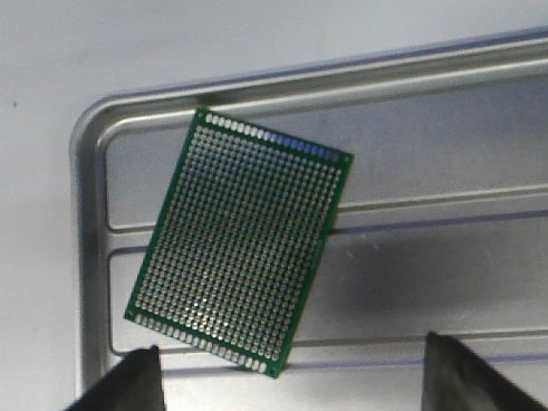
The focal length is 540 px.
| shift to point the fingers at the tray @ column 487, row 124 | Right 0.062 m, then up 0.043 m |
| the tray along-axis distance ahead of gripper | 0.074 m |
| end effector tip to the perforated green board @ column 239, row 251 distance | 0.076 m |
